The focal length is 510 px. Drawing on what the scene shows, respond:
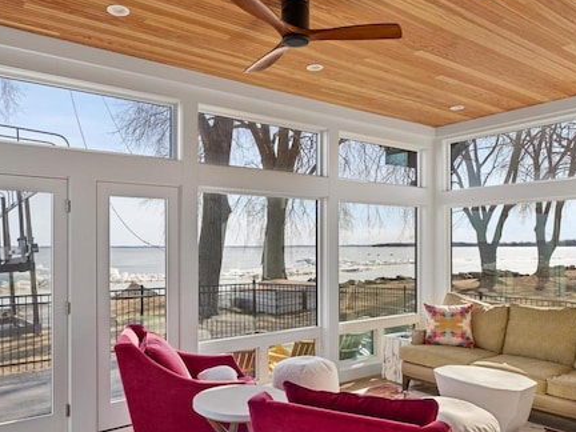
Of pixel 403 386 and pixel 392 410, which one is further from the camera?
pixel 403 386

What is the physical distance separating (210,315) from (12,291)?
1.70 m

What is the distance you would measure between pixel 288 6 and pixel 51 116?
6.51ft

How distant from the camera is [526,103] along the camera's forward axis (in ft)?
18.8

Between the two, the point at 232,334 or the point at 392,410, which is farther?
the point at 232,334

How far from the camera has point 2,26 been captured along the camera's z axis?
350 cm

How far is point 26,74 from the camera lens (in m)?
3.71

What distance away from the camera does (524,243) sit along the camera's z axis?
19.5ft

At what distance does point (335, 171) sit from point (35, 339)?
344 cm

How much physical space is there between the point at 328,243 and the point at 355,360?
142 centimetres

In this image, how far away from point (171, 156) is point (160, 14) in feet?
4.42

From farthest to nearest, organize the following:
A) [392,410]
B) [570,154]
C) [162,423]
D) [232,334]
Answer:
[570,154], [232,334], [162,423], [392,410]

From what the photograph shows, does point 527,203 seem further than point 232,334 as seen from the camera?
Yes

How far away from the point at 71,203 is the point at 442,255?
460cm

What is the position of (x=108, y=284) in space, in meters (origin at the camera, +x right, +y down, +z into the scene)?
(-1.44, 0.55, 4.00)

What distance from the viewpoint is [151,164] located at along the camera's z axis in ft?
14.0

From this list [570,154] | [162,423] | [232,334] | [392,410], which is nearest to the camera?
[392,410]

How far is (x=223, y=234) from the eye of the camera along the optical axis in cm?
480

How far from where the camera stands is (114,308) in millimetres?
4027

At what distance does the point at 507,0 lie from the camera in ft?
11.0

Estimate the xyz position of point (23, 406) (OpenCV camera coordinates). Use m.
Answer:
(-1.92, 1.38, 3.55)

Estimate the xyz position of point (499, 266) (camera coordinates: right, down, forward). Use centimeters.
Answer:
(243, 59, 612)

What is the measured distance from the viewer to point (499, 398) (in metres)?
3.80
